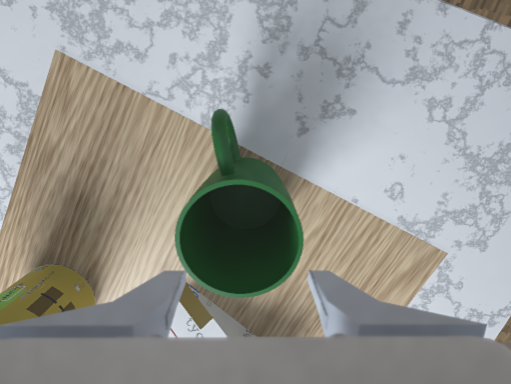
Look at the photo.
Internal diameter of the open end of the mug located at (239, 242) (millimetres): 73
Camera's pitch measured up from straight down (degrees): 16
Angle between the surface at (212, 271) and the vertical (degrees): 1
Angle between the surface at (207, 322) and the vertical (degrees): 64
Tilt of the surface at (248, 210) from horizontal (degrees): 0
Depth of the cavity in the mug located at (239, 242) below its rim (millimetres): 96
